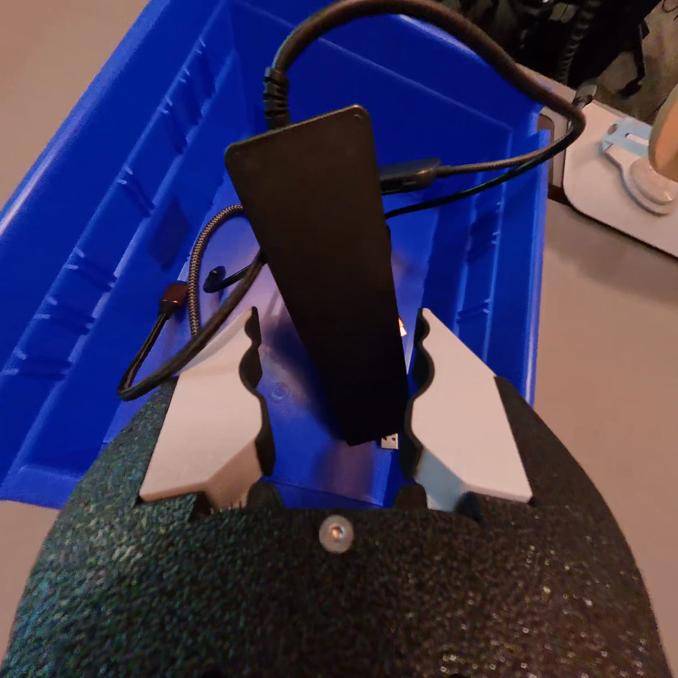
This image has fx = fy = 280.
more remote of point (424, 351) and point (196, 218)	point (196, 218)
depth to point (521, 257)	15.3cm
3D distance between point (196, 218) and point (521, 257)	21.2cm
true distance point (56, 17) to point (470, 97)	33.1cm
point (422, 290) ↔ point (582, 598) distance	21.8cm
